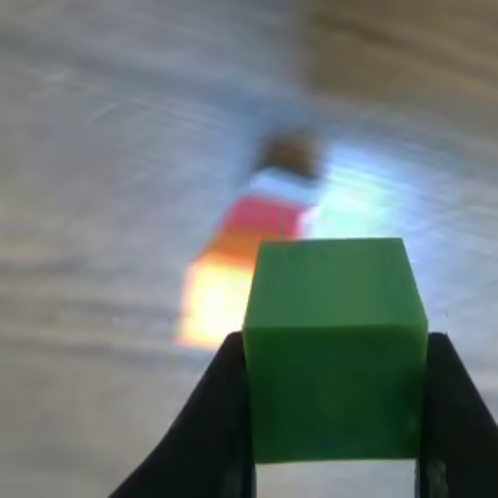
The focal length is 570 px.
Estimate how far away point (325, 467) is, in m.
0.27
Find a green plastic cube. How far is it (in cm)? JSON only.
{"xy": [337, 318], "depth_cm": 8.3}
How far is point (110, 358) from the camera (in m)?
0.26
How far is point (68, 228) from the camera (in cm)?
24.5
